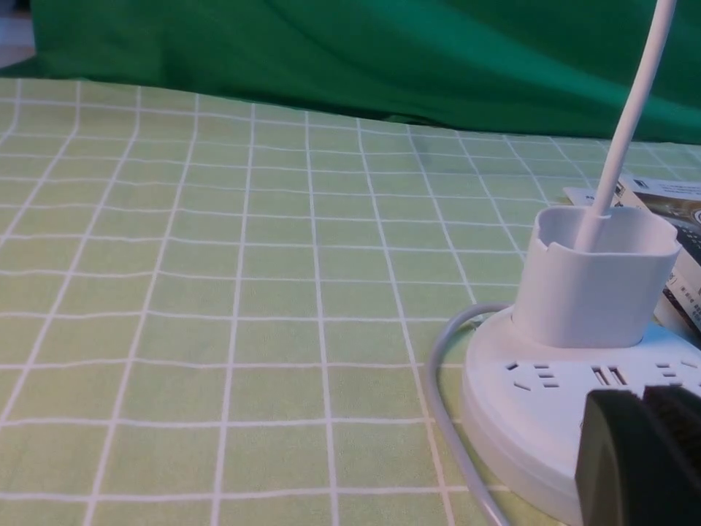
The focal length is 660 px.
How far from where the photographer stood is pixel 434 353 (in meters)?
0.36

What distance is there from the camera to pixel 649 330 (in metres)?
0.34

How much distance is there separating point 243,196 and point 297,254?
3.44 inches

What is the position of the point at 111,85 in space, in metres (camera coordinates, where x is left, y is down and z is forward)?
(0.223, -0.167, 0.637)

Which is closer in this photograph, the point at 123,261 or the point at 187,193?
the point at 123,261

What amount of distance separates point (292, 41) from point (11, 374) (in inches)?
15.48

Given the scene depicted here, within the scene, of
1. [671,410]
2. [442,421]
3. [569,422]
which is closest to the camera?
[671,410]

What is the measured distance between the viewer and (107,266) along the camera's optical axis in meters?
0.41

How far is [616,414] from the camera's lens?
0.10 meters

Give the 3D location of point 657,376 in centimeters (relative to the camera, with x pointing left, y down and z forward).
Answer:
(-14.8, 5.5, 31.1)

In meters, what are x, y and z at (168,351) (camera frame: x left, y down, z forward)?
(0.096, 0.047, 0.354)

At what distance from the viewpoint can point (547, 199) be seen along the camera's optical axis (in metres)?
0.53

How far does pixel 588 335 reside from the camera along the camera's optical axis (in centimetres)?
32.0

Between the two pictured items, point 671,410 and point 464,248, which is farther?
point 464,248

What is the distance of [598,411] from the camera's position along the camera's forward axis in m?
0.11

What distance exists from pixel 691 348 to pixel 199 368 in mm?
254

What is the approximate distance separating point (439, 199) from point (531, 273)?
209mm

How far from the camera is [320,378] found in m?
0.34

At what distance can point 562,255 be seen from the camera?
0.30 metres

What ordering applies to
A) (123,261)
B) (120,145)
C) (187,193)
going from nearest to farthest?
1. (123,261)
2. (187,193)
3. (120,145)

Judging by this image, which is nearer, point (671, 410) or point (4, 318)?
point (671, 410)

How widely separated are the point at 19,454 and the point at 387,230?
0.27 metres
